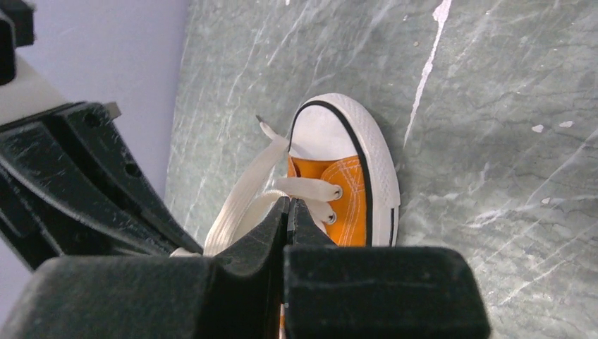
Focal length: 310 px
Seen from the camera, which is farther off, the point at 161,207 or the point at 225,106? The point at 225,106
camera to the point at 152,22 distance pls ~21.3in
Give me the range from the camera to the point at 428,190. ~7.6in
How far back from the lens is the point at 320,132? ~8.1in
